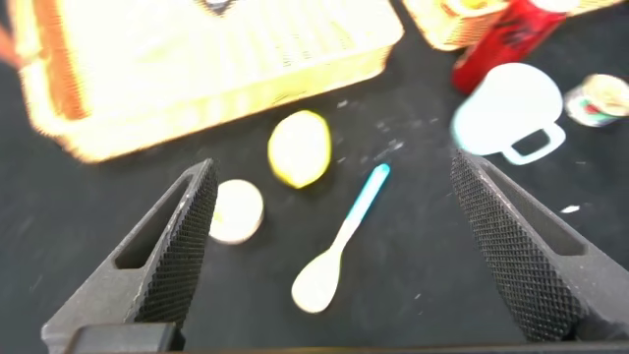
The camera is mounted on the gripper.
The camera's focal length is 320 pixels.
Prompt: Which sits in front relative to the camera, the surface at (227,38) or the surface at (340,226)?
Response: surface at (340,226)

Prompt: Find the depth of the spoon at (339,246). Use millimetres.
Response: 348

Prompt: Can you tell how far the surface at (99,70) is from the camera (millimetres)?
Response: 393

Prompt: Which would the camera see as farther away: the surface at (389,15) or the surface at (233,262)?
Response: surface at (389,15)

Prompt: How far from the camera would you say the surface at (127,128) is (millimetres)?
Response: 327

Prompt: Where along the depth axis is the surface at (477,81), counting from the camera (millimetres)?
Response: 418

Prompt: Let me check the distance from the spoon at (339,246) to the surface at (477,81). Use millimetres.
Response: 286

